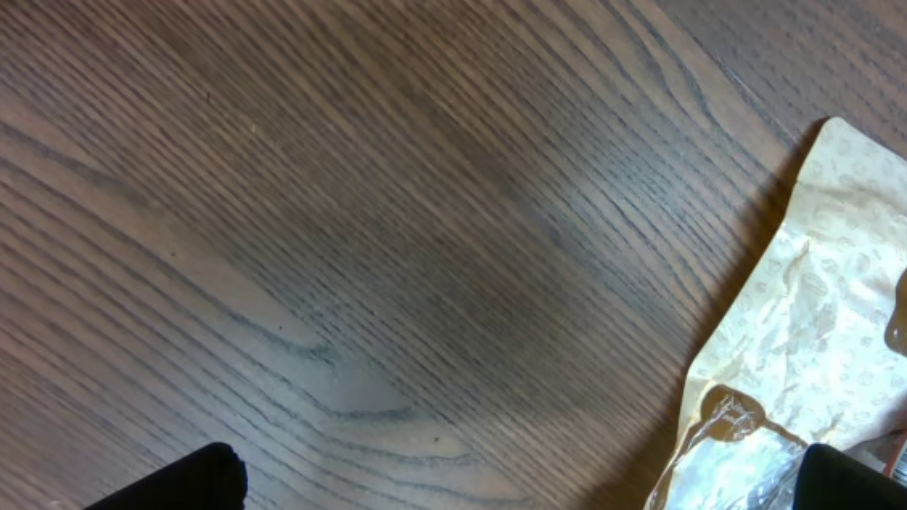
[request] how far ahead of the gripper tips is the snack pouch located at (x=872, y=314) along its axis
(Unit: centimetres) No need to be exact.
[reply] 8 centimetres.
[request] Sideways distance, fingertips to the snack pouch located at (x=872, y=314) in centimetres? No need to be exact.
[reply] Right by 12 centimetres.
